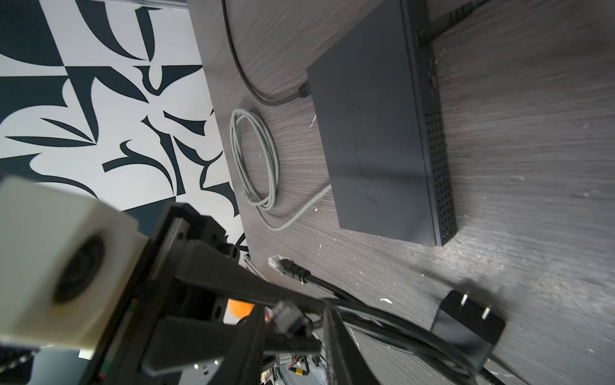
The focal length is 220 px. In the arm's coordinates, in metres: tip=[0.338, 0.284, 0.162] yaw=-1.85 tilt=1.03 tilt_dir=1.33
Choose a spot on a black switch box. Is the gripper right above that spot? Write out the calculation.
Black switch box: at (375, 140)
Going straight down, the gripper lands at: (438, 226)
Gap right in the image: about -0.059 m
Gap up in the image: about 0.043 m
Image right, in the arm's axes = (cos(yaw), sin(yaw)) = (cos(-1.85), sin(-1.85)) = (-0.276, -0.961)
Image up, in the arm's axes = (-sin(yaw), cos(yaw)) = (0.961, -0.276)
Move = gap right * image right + gap up * image up = -0.059 * (-0.276, -0.961) + 0.043 * (0.961, -0.276) = (0.058, 0.045) m
Target = tip + move = (0.338, 0.284) + (0.058, 0.045) = (0.396, 0.329) m
Distance to move = sqrt(0.058^2 + 0.045^2) = 0.073 m
Lined up (within 0.02 m)? 0.073 >= 0.02, so no
